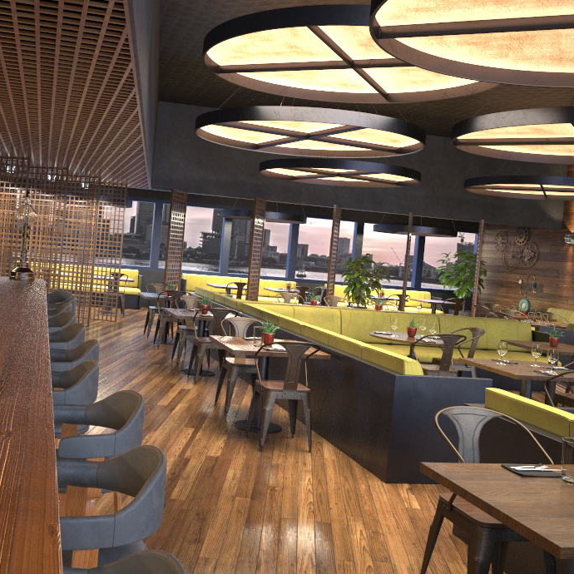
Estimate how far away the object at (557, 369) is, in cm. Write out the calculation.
Endpoints: (542, 370), (569, 369)
Actual size ≈ 24.9 cm
Size in the image = √((569 − 542)² + (370 − 369)²) = 27 px
Focal length ≈ 740 px
Depth = focal length × actual size / size in the image = 740 × 24.9 / 27 = 682.4 cm
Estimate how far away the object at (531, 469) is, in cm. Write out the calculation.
Endpoints: (502, 466), (561, 468)
Actual size ≈ 25.6 cm
Size in the image = √((561 − 502)² + (468 − 466)²) = 59 px
Depth = focal length × actual size / size in the image = 740 × 25.6 / 59 = 321.1 cm
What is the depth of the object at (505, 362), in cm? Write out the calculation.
Endpoints: (492, 360), (518, 363)
Actual size ≈ 24.2 cm
Size in the image = √((518 − 492)² + (363 − 360)²) = 26 px
Depth = focal length × actual size / size in the image = 740 × 24.2 / 26 = 688.8 cm
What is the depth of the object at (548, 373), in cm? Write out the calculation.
Endpoints: (534, 369), (560, 375)
Actual size ≈ 23.3 cm
Size in the image = √((560 − 534)² + (375 − 369)²) = 27 px
Depth = focal length × actual size / size in the image = 740 × 23.3 / 27 = 638.6 cm
